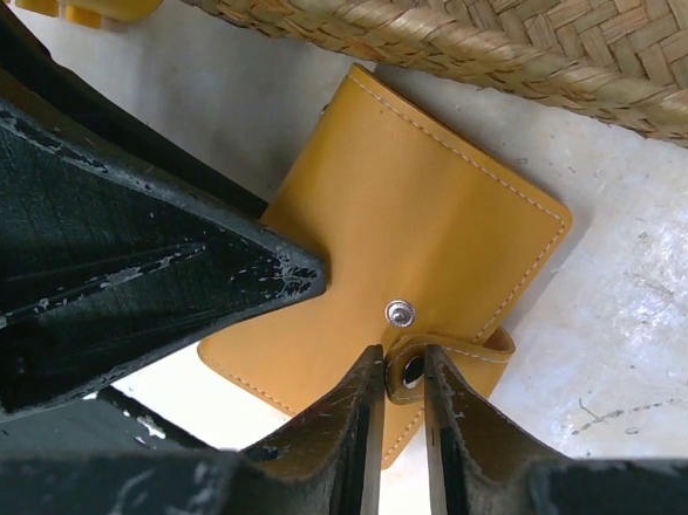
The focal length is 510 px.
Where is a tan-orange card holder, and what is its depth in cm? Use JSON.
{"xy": [434, 231], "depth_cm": 14.1}
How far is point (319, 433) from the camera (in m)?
0.082
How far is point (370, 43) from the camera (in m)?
0.108
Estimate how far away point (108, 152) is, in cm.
10.2
